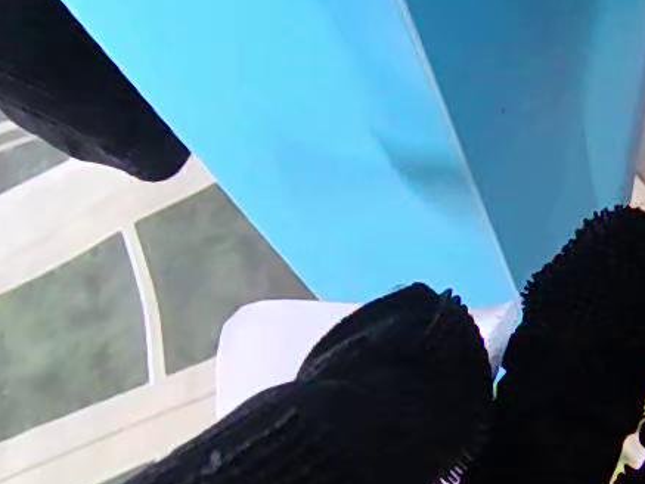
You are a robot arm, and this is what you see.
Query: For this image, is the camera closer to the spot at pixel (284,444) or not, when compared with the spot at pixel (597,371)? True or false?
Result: true
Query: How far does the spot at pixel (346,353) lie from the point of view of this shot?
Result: It's about 88 millimetres away.
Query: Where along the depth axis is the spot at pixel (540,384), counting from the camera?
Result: Its depth is about 100 millimetres.
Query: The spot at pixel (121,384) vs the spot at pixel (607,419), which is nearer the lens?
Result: The spot at pixel (607,419) is the nearer one.
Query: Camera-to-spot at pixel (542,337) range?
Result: Maybe 103 millimetres.
